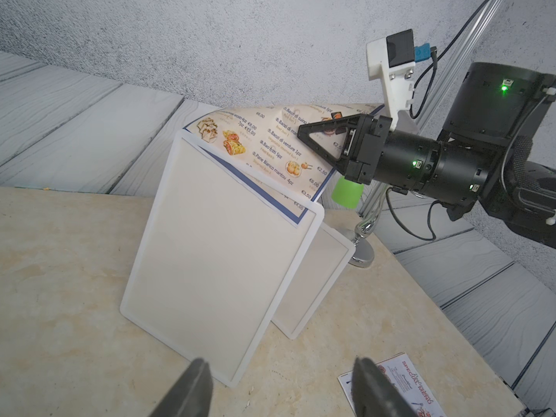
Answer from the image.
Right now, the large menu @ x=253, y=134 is 271 mm from the gripper tips.
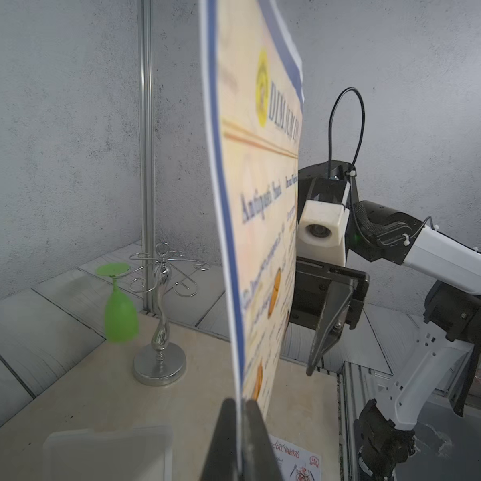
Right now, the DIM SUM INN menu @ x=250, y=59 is 104 mm from the gripper tips.
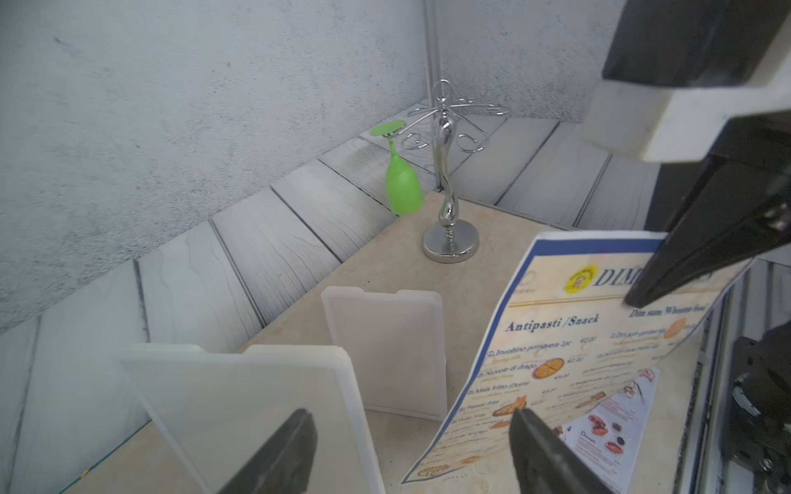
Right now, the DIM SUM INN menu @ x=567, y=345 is 135 mm from the gripper tips.
